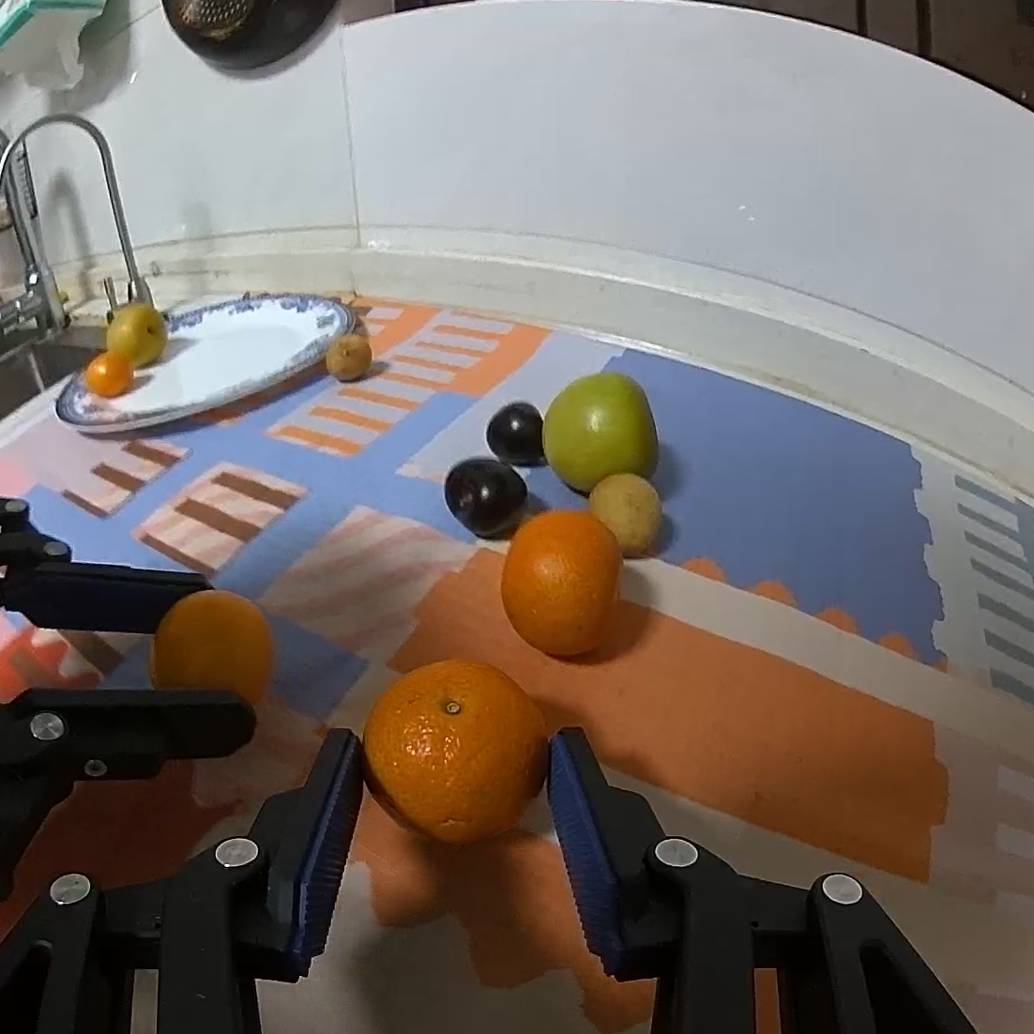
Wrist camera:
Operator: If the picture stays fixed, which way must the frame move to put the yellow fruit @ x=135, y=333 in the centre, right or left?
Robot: left
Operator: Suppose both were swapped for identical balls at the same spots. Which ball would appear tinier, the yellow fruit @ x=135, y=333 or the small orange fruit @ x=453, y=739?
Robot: the yellow fruit
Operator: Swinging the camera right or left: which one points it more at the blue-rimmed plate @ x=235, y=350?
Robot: left
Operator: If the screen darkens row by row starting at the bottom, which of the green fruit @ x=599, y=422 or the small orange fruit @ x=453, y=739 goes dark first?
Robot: the small orange fruit
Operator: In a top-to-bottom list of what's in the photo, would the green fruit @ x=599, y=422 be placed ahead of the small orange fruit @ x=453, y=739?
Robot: yes
